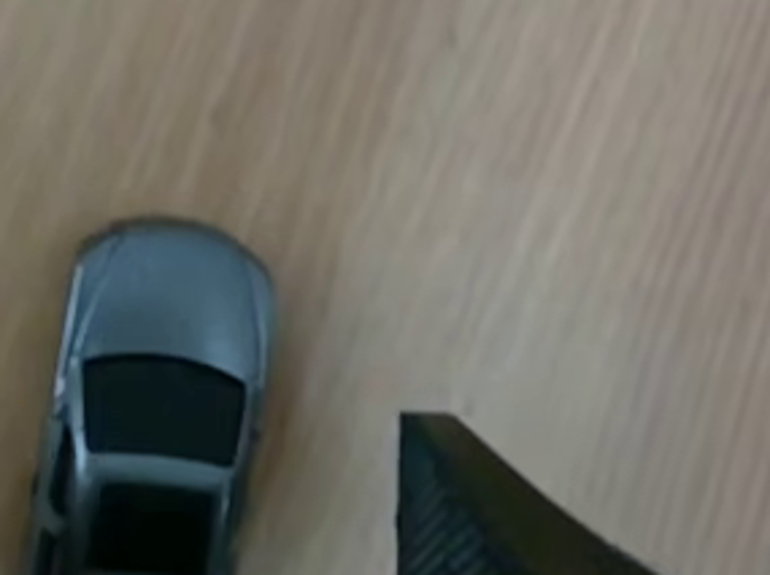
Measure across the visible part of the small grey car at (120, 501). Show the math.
Actual size ≈ 2.4 cm
Edges: (33, 489), (239, 518)
Size in the image = √((239 - 33)² + (518 - 489)²) = 208 px
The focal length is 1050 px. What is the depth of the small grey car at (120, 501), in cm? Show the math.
Depth = focal length · actual size / size in the image = 1050 · 2.4 / 208 = 12.1 cm
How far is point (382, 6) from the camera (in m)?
0.15
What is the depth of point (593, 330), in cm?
15.5
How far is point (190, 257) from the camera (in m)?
0.13
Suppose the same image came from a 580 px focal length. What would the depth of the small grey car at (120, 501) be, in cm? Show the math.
Depth = focal length · actual size / size in the image = 580 · 2.4 / 208 = 6.7 cm
